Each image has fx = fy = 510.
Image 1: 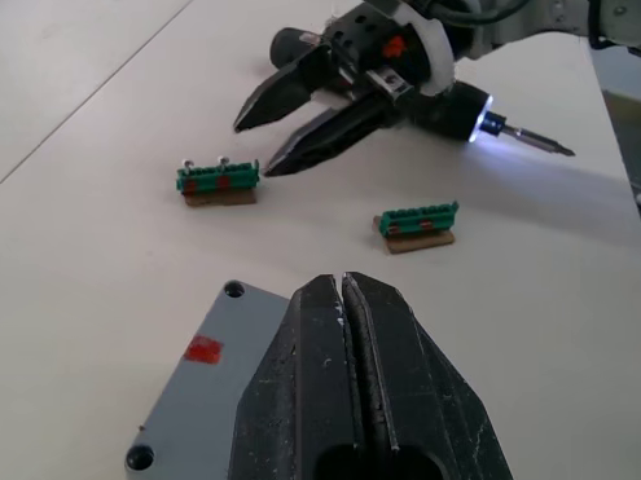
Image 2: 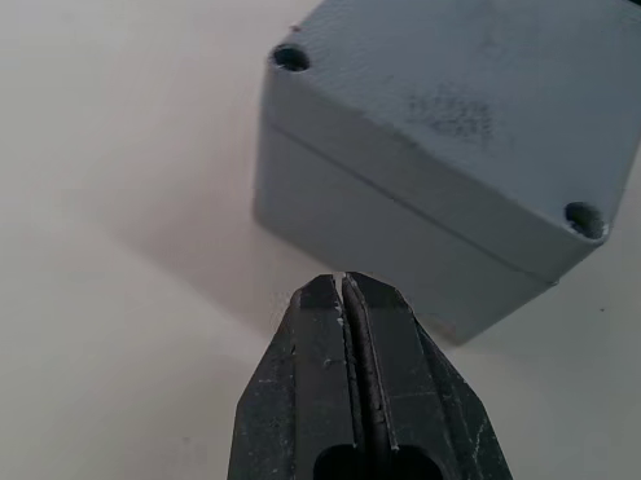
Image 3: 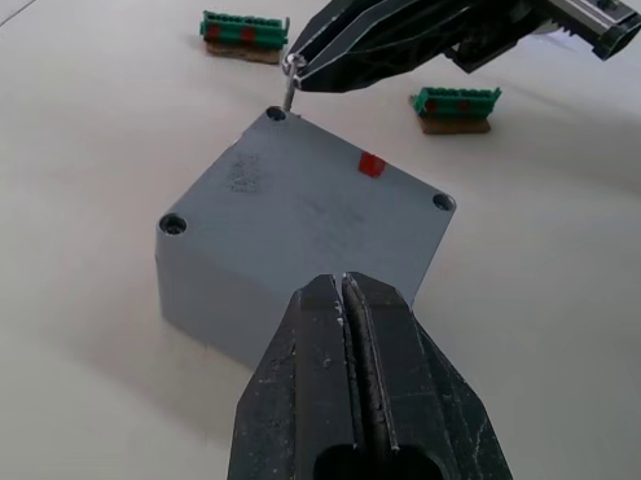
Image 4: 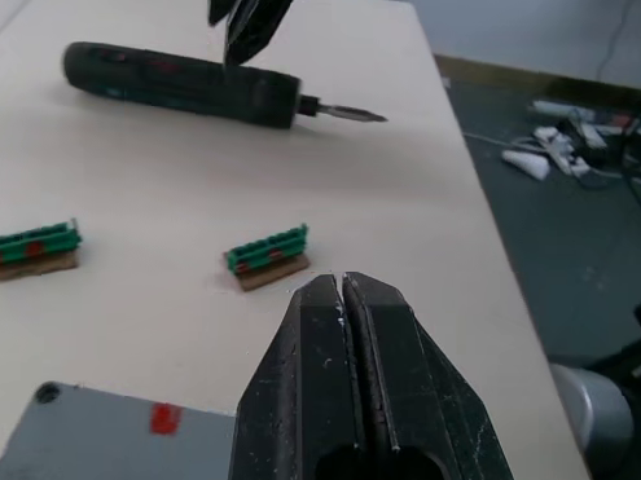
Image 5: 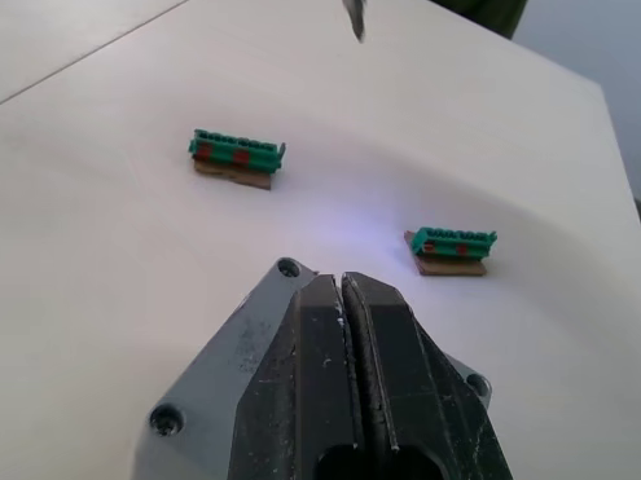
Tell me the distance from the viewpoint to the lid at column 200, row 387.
Roughly 122 millimetres.
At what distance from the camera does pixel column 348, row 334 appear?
Roughly 74 millimetres.
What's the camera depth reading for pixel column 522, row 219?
Roughly 350 millimetres.
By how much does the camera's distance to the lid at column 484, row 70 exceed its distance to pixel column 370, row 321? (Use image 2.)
Roughly 45 millimetres.
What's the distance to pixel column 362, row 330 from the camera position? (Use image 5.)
Roughly 73 millimetres.
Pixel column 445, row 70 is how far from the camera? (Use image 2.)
Roughly 115 millimetres.
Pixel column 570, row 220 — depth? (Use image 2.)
Roughly 104 millimetres.
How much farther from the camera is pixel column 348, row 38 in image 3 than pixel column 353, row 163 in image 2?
43 millimetres.
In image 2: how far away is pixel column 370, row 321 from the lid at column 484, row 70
Roughly 74 millimetres.
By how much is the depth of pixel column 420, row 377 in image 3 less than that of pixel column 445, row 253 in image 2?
60 millimetres.
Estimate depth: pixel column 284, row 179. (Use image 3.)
Roughly 168 millimetres.
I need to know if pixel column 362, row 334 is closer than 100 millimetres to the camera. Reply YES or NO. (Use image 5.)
YES.
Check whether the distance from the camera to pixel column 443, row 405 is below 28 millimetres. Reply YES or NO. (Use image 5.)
NO.
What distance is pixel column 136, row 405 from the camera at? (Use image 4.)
Roughly 152 millimetres.
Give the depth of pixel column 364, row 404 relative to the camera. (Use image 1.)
Roughly 65 millimetres.
